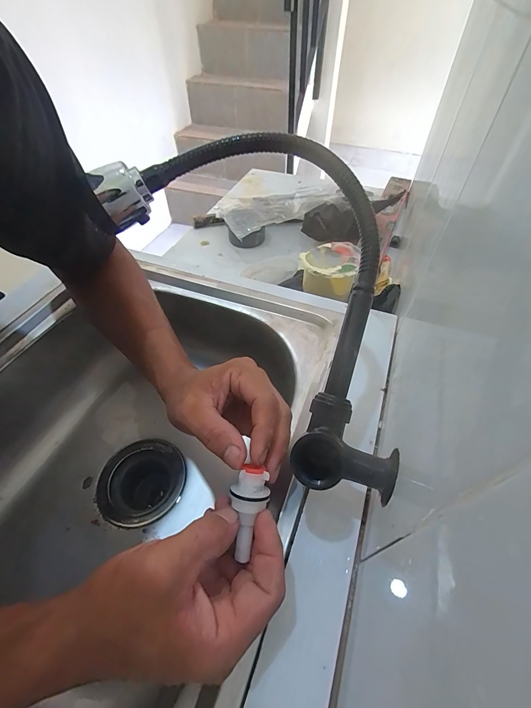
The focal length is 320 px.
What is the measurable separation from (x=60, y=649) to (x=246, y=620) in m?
0.094

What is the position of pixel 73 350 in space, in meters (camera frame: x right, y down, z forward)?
(-0.278, -0.005, 0.456)

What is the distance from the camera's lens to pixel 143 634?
157 mm

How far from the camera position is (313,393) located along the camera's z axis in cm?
33.5

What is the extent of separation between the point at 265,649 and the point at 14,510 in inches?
13.61

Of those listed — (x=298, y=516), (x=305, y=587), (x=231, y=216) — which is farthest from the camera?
(x=231, y=216)

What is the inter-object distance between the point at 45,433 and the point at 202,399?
0.317 m

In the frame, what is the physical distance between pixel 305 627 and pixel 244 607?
66 millimetres

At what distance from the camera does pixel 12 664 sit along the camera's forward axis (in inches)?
6.27

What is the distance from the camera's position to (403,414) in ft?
1.063

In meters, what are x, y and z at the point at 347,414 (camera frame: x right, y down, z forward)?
(0.061, 0.045, 0.234)

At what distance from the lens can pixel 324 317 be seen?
0.401 metres

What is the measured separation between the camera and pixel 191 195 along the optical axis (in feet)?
6.398

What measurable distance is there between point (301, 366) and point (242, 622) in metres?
0.240

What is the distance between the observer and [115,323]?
353mm

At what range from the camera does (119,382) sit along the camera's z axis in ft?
1.573

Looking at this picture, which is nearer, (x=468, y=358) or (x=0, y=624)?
(x=0, y=624)

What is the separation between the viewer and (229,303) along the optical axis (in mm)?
427

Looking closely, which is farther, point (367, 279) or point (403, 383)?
point (403, 383)

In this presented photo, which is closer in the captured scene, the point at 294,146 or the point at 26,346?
the point at 294,146

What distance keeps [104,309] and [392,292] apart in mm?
390

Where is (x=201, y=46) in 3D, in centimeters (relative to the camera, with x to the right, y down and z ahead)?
(-39.7, -190.9, 195.7)

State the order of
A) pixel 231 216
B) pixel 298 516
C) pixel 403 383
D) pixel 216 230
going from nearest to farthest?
pixel 298 516, pixel 403 383, pixel 231 216, pixel 216 230
